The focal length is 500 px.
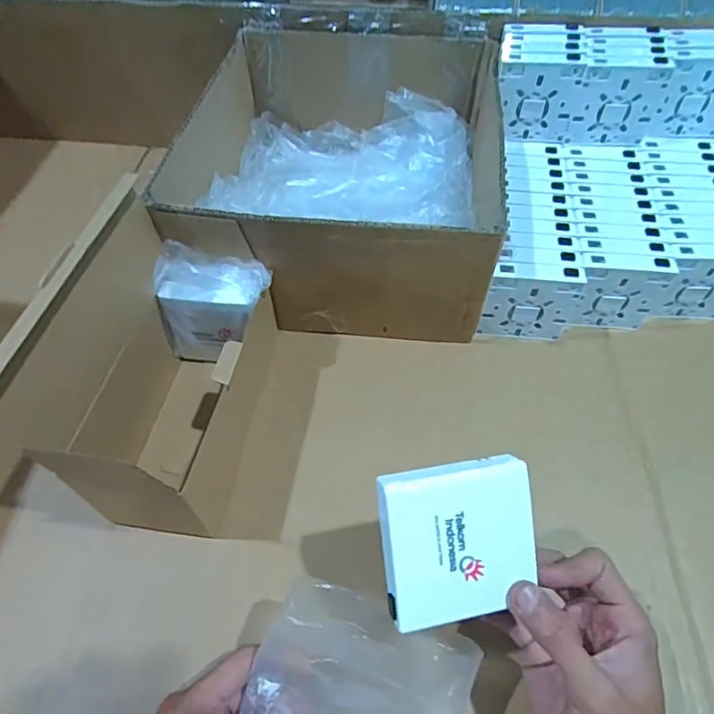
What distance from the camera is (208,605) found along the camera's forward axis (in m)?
0.382

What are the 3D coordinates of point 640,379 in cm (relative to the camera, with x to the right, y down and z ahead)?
(27.8, 2.2, 49.3)

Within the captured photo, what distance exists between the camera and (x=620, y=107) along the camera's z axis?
0.536m

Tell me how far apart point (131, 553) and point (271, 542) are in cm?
11.2

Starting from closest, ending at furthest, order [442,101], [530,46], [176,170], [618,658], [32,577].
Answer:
[618,658]
[32,577]
[176,170]
[530,46]
[442,101]

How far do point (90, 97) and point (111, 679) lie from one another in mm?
719

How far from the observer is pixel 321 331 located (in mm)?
520

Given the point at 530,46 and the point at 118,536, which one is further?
the point at 530,46

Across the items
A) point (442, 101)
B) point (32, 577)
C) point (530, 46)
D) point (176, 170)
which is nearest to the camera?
point (32, 577)

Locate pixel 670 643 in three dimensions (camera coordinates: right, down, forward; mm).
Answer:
(227, 208, 363)

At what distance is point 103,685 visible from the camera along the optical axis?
0.357 m

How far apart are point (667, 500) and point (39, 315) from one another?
493 millimetres

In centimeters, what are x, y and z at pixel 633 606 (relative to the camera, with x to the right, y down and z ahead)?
(16.2, 14.6, 29.4)

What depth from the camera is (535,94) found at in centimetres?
53.3

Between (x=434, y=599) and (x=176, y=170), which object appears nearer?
(x=434, y=599)

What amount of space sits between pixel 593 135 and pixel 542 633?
517 millimetres

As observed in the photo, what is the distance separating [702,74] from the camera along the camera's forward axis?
20.44 inches

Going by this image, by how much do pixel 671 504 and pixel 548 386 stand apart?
142 mm

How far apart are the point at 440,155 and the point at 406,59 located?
0.114m

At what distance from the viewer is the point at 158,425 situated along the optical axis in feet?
1.534

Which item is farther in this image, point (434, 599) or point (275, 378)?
point (275, 378)

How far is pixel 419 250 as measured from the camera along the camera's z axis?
422 millimetres

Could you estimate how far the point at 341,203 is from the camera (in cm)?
59.6
